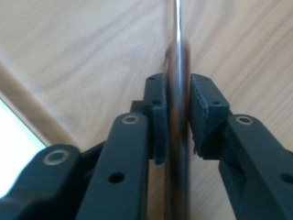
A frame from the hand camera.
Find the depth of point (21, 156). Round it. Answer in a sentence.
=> That's 12 cm.
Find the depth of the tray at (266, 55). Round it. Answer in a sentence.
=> That's 12 cm.
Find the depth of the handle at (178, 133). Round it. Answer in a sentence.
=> That's 10 cm.
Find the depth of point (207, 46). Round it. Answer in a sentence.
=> That's 11 cm.
